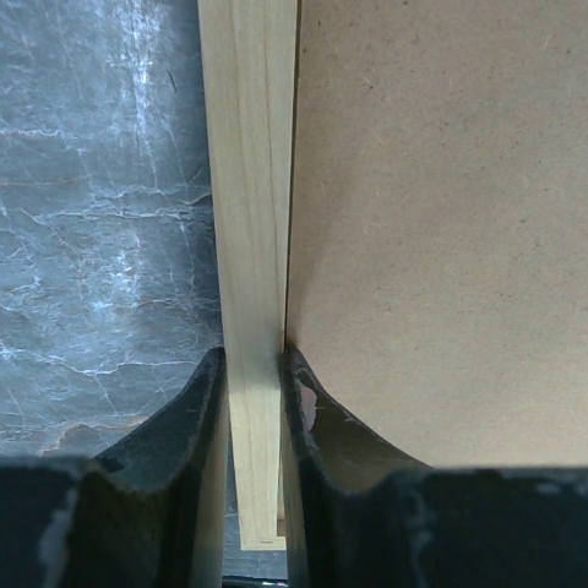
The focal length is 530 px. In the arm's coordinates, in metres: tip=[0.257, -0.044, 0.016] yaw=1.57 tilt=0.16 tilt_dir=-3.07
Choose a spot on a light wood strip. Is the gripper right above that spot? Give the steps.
Light wood strip: at (249, 184)
Spot straight below the gripper: (255, 359)
Gap right in the image ≈ -0.001 m
Gap up in the image ≈ 0.056 m
Image right, in the arm's axes = (cos(yaw), sin(yaw)) = (cos(1.57), sin(1.57)) = (0.001, 1.000)
Image up, in the arm's axes = (-sin(yaw), cos(yaw)) = (-1.000, 0.001)
Move = gap right × image right + gap up × image up = -0.001 × (0.001, 1.000) + 0.056 × (-1.000, 0.001) = (-0.056, -0.001) m
Goal = tip + move = (0.257, -0.044) + (-0.056, -0.001) = (0.201, -0.045) m
Length of the move = √((-0.056)² + (-0.001)²) = 0.056 m
Lined up (within 0.02 m)? 0.056 ≥ 0.02, so no
